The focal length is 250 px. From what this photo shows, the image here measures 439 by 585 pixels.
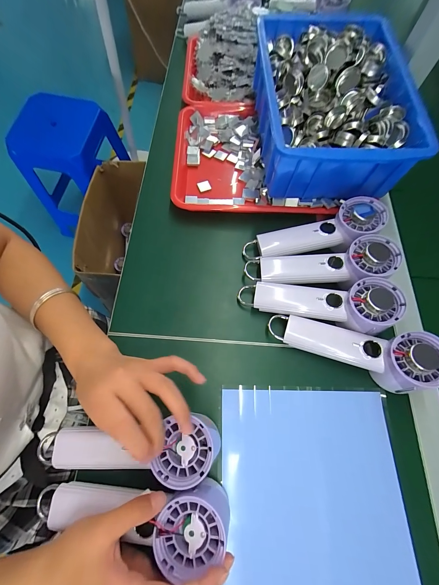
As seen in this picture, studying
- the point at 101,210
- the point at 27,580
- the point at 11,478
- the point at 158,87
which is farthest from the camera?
the point at 158,87

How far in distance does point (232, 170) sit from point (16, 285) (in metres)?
0.38

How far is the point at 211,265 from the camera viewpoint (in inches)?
15.25

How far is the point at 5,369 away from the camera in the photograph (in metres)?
0.21

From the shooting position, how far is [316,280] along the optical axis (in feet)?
1.14

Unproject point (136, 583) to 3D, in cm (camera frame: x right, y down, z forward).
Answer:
(-6.4, 22.5, 16.8)

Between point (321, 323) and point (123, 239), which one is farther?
point (123, 239)

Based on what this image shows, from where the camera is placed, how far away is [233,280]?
1.222ft

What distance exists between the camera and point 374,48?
411 mm

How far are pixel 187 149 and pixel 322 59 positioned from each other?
0.23 metres

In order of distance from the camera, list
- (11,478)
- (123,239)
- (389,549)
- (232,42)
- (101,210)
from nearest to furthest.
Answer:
(11,478), (389,549), (232,42), (101,210), (123,239)

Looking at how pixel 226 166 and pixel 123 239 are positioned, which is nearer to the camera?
pixel 226 166

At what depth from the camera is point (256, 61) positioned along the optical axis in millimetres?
489

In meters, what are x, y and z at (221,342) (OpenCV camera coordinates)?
(0.003, 0.071, 0.332)

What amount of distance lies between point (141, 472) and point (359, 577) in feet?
1.07

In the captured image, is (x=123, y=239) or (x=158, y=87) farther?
(x=158, y=87)

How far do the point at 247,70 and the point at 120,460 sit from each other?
665 mm

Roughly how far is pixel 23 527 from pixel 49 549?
187 millimetres

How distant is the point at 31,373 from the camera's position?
283 mm

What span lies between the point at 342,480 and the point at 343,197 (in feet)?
1.45

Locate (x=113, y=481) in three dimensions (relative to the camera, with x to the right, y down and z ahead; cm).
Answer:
(-11.1, 20.1, 23.8)

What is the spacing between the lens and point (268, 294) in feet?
1.10

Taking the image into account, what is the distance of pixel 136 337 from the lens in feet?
1.07
